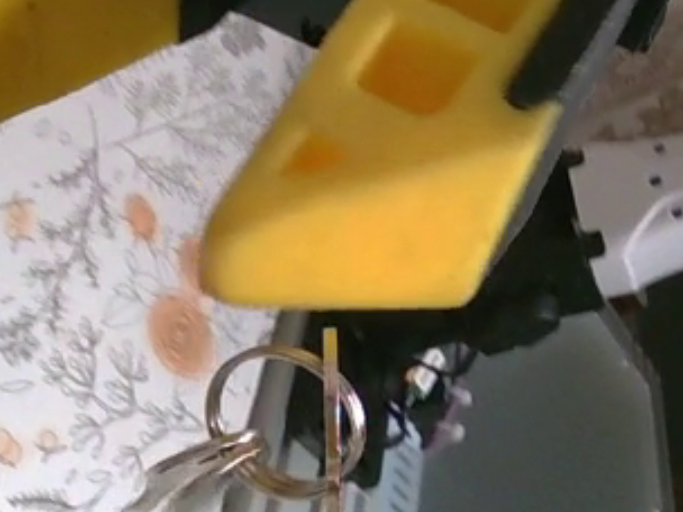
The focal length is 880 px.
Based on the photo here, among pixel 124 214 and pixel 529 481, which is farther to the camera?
pixel 529 481

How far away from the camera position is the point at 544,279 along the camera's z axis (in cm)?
41.7

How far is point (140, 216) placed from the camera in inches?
15.45

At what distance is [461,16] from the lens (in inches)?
3.76

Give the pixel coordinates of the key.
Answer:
(335, 472)

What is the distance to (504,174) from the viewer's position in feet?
0.30

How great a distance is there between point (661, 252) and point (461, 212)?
33.6cm

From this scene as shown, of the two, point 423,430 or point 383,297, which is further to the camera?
point 423,430

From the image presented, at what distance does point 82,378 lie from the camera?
0.34 meters

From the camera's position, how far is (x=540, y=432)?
689 millimetres

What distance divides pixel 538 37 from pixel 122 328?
29.5 cm

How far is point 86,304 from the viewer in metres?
0.35

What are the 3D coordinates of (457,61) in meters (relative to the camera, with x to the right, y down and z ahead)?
(0.012, -0.021, 0.095)

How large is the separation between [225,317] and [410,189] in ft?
1.10

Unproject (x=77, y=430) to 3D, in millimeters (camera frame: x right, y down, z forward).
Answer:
(-99, 65, 326)

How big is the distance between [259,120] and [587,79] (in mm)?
411

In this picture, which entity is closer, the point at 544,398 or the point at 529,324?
the point at 529,324

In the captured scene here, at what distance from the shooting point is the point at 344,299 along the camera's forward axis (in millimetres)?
102
